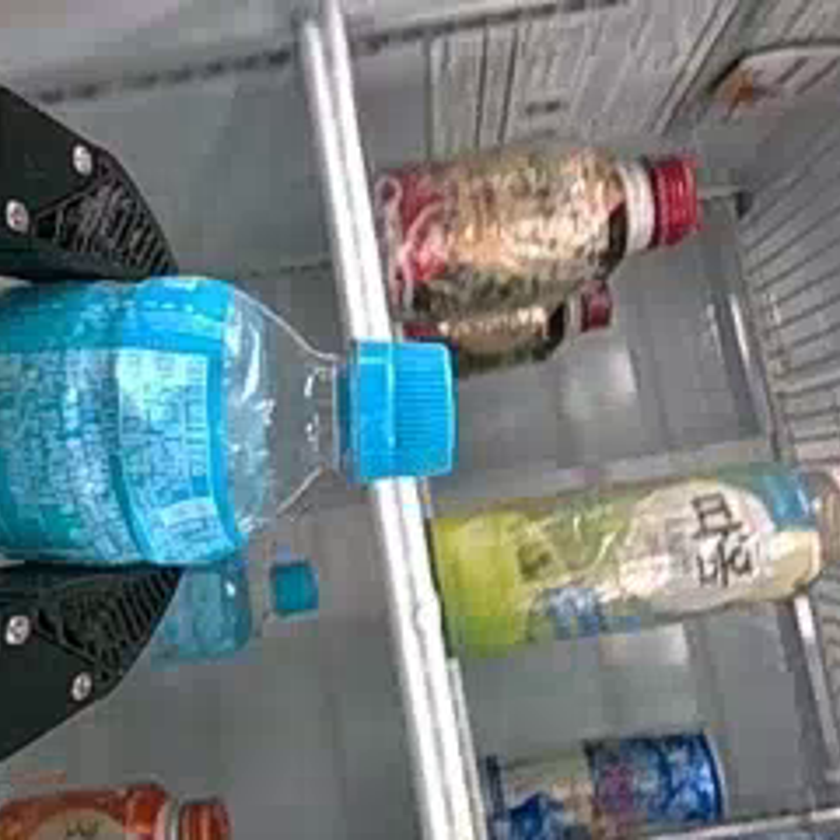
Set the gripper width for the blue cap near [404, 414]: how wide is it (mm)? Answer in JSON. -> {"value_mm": 23}
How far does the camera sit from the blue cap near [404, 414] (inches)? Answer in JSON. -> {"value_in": 6.9}
